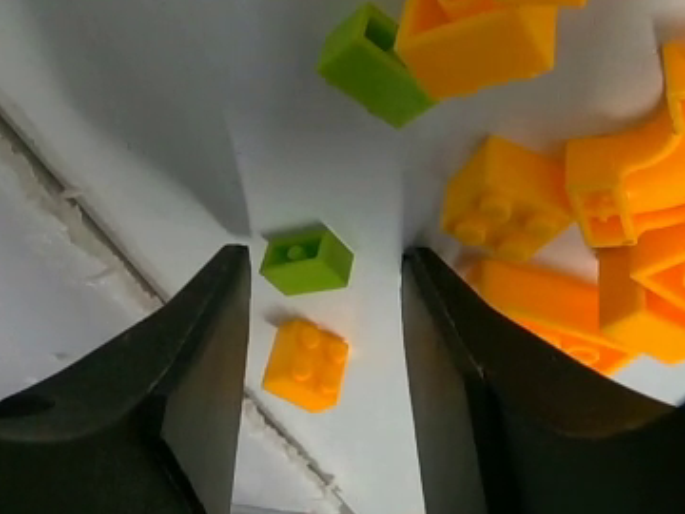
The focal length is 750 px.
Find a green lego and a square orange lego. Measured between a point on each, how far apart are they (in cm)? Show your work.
Green lego: pixel (360, 63), depth ≈ 10.2 cm
Square orange lego: pixel (463, 42), depth ≈ 8.5 cm
Offset in the image plane ≈ 1.1 cm
Depth offset = 10.2 − 8.5 = 1.7 cm
Total distance = √(offset in the image plane² + depth offset²) = √(1.1² + 1.7²) = 2.0 cm
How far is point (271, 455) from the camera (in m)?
0.237
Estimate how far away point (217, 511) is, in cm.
10.2
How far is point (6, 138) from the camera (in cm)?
14.1
